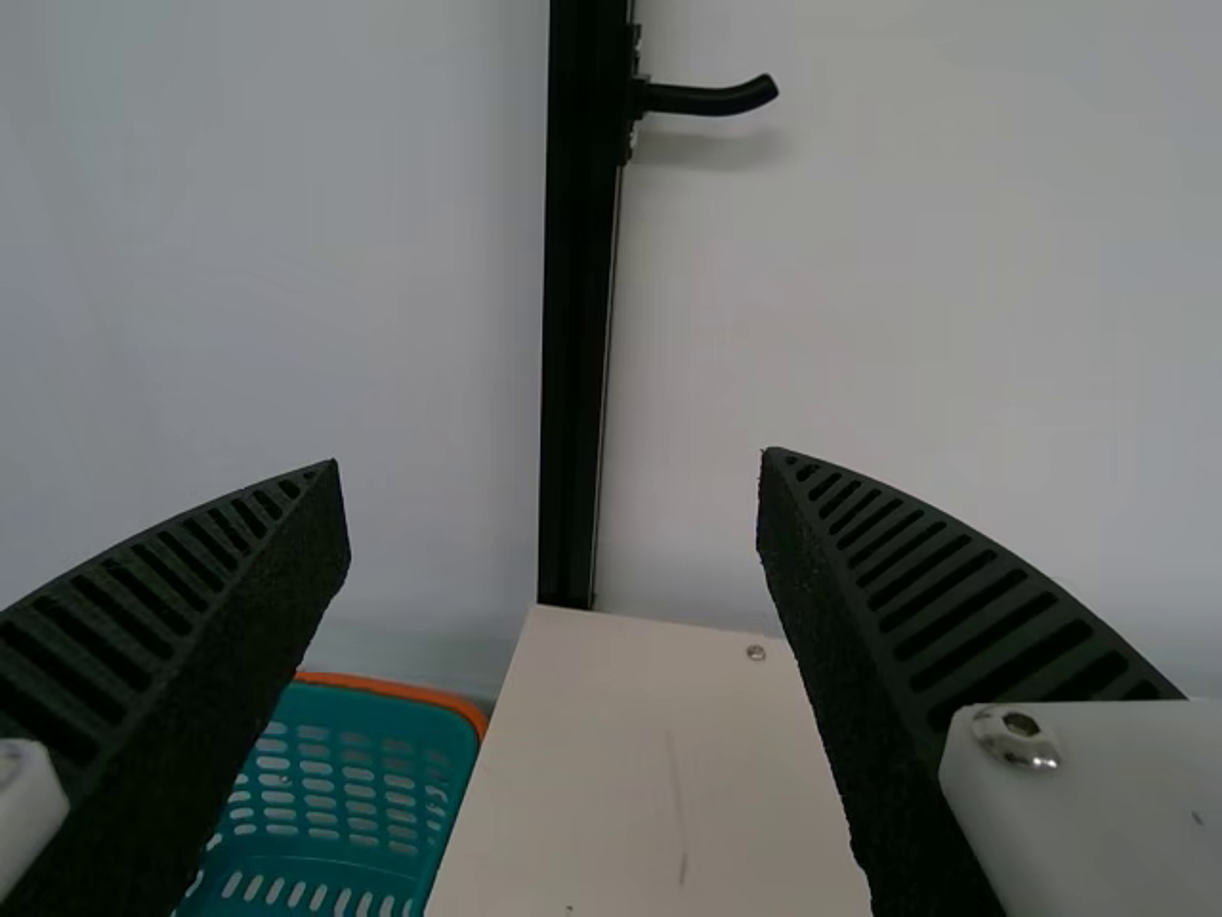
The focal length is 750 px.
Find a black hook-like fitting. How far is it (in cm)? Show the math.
Pixel: (707, 96)
Endpoints: (634, 100), (777, 93)
Apparent size = sqrt((777 - 634)^2 + (100 - 93)^2) = 143 px
Actual size: about 7.8 cm
Distance from the camera = focal length * actual size / apparent size = 750 * 7.8 / 143 = 40.9 cm
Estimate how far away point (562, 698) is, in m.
0.488
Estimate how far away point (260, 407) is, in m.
0.558
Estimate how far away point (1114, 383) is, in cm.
49.6
